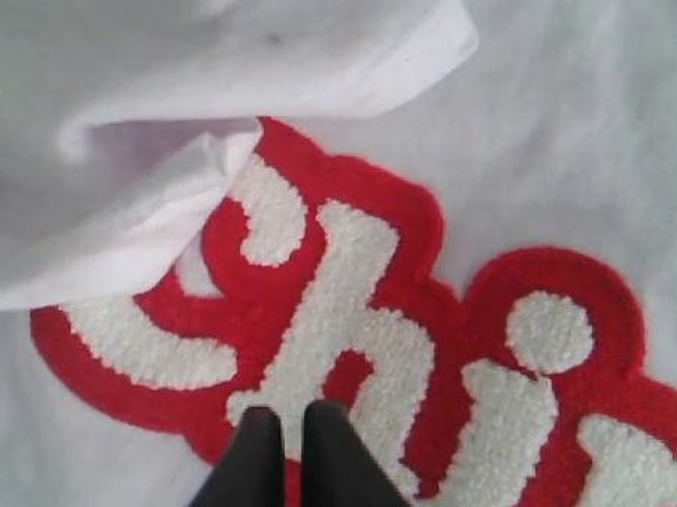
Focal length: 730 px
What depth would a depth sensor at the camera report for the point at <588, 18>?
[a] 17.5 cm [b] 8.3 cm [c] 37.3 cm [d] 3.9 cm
a
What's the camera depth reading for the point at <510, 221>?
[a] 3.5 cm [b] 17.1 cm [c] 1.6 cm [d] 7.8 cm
b
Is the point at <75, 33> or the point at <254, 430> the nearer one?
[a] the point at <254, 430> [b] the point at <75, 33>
a
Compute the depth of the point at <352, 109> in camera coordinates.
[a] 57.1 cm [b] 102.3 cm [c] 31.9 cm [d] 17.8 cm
d
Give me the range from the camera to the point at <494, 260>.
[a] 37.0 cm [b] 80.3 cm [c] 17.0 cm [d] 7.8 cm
c
